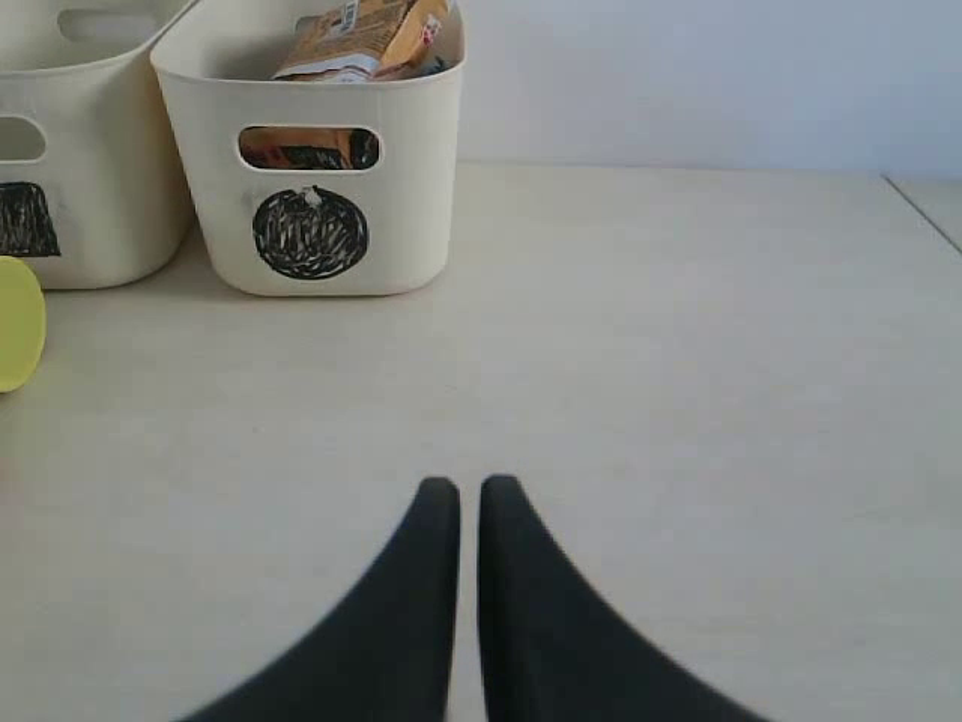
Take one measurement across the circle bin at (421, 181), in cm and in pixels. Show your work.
Actual size ≈ 15.7 cm
Edges: (179, 148), (456, 148)
Apparent size = 456 - 179 = 277 px
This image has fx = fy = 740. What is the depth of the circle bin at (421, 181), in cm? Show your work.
Distance from the camera = focal length * actual size / apparent size = 740 * 15.7 / 277 = 41.9 cm
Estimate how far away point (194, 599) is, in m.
0.30
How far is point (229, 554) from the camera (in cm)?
32.2
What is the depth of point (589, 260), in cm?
53.8
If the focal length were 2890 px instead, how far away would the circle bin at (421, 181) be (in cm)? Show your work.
Distance from the camera = focal length * actual size / apparent size = 2890 * 15.7 / 277 = 163.8 cm
